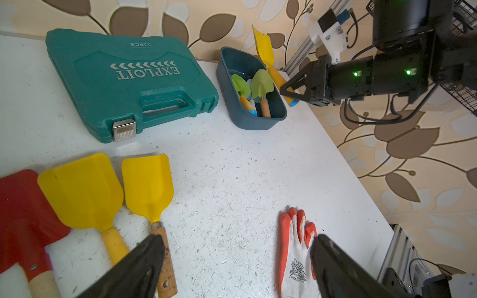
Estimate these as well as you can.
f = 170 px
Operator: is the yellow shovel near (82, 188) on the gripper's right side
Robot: No
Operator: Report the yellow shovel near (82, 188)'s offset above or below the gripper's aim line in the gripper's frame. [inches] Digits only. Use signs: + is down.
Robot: 2.3
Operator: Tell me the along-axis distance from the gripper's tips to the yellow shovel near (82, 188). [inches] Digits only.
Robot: 4.5
